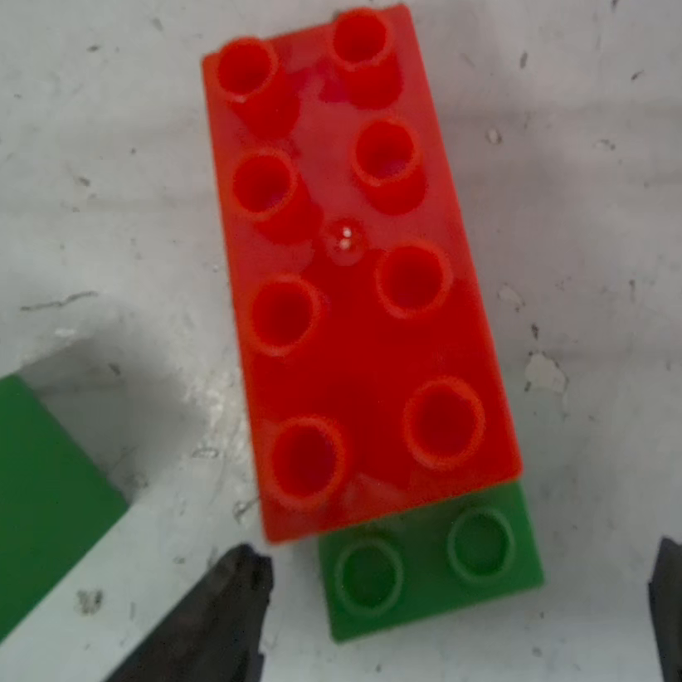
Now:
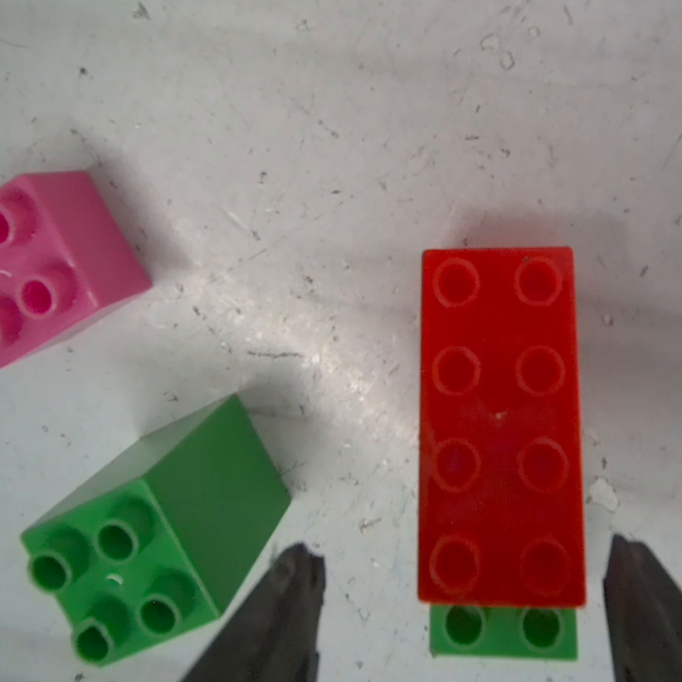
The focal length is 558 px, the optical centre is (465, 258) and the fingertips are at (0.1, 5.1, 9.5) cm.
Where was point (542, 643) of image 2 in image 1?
[487, 569]
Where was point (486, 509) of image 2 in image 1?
[339, 368]
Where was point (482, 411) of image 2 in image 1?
[310, 232]
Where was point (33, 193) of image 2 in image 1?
out of view
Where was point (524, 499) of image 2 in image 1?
[392, 335]
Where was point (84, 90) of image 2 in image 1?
out of view
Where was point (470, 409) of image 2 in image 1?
[292, 233]
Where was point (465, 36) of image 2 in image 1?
out of view
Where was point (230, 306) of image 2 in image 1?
out of view
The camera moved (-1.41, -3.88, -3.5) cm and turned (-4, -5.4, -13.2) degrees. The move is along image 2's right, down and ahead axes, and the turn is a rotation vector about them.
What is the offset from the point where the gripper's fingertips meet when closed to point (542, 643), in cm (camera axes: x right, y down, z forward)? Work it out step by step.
In image 1: (487, 569)
Lens distortion: small, but non-square pixels can throw off triangulation
Depth by eye ≈ 11.5 cm
Right of the camera ≈ 1.6 cm
Down from the camera ≈ 7.4 cm
Offset = (right, down, depth) − fingertips = (1.6, 7.4, 11.5) − (0.1, 5.1, 9.5) = (1.5, 2.3, 2.0) cm
If I closed now, would that point be between the fingertips? no
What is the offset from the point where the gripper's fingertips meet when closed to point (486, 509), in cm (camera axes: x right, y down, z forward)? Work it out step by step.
In image 1: (339, 368)
Lens distortion: small
With the camera's turn undone = (339, 368) rotated by (4, 5.4, 13.2) degrees = (377, 302)
Disparity in y = 302 − 509 = -207 px
Pixels from centre = 302 − 258 = 44 px
Depth = (focal length × move down − pixels from centre × move ahead) / disparity = (558 × (-3.88) − 44 × (-3.5)) / (-207) = (-2165.04 − (-154)) / (-207) = -2011.04 / (-207) = 9.7 cm
Right of the camera ≈ 0.4 cm
Down from the camera ≈ 4.1 cm
Offset = (right, down, depth) − fingertips = (0.4, 4.1, 9.7) − (0.1, 5.1, 9.5) = (0.3, -1.0, 0.2) cm
If I closed now, would that point be between the fingertips? maybe
